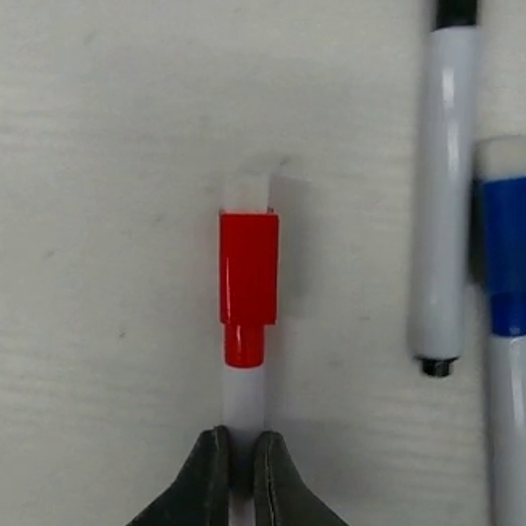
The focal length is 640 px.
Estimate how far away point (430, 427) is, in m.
0.151
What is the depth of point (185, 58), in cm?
13.3
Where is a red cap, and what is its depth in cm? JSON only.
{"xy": [246, 232], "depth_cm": 12.5}
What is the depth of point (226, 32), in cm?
13.1
